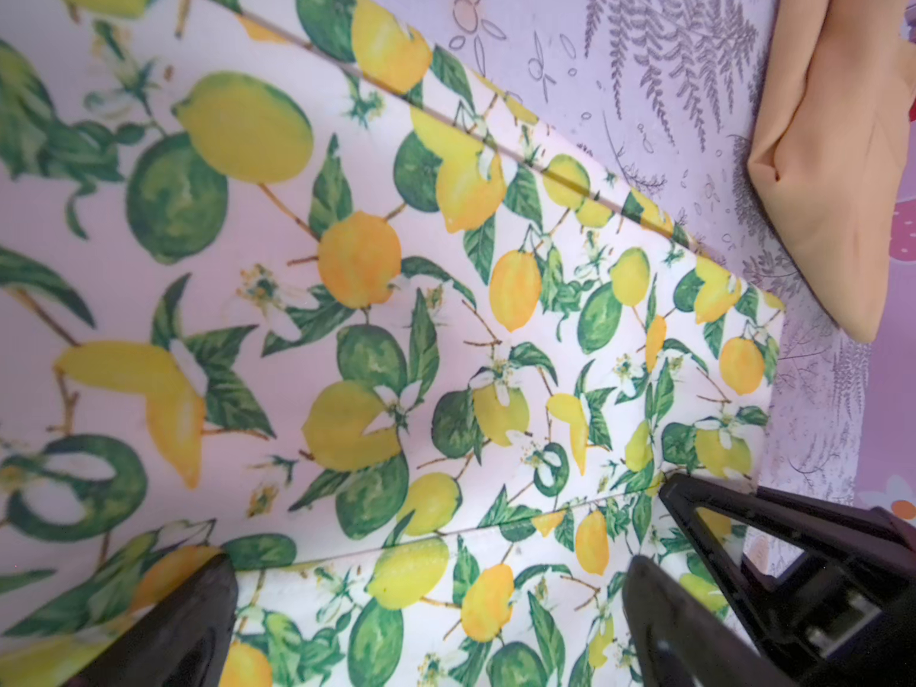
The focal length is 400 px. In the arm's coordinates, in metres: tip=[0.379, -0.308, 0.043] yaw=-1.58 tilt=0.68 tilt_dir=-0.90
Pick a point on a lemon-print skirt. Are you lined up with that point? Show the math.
Lemon-print skirt: at (284, 315)
Where the gripper would land if lowered vertically: (378, 527)
Gap right in the image ≈ -0.026 m
Gap up in the image ≈ 0.058 m
Image right, in the arm's axes = (cos(yaw), sin(yaw)) = (cos(-1.58), sin(-1.58)) = (-0.009, -1.000)
Image up, in the arm's axes = (-sin(yaw), cos(yaw)) = (1.000, -0.009)
Move = gap right · image right + gap up · image up = -0.026 · (-0.009, -1.000) + 0.058 · (1.000, -0.009) = (0.058, 0.025) m
New position = tip + move = (0.379, -0.308) + (0.058, 0.025) = (0.437, -0.283) m
Length of the move = √(0.058² + 0.025²) = 0.063 m
Lined up (within 0.02 m)? 0.063 ≥ 0.02, so no
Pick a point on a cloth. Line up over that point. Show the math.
Cloth: at (845, 71)
Where the gripper would land if lowered vertically: (378, 527)
Gap right in the image ≈ 0.258 m
Gap up in the image ≈ 0.181 m
Image right, in the arm's axes = (cos(yaw), sin(yaw)) = (cos(-1.58), sin(-1.58)) = (-0.009, -1.000)
Image up, in the arm's axes = (-sin(yaw), cos(yaw)) = (1.000, -0.009)
Move = gap right · image right + gap up · image up = 0.258 · (-0.009, -1.000) + 0.181 · (1.000, -0.009) = (0.179, -0.260) m
New position = tip + move = (0.379, -0.308) + (0.179, -0.260) = (0.558, -0.568) m
Length of the move = √(0.179² + (-0.260)²) = 0.316 m
Lined up already (within 0.02 m)? 0.316 ≥ 0.02, so no
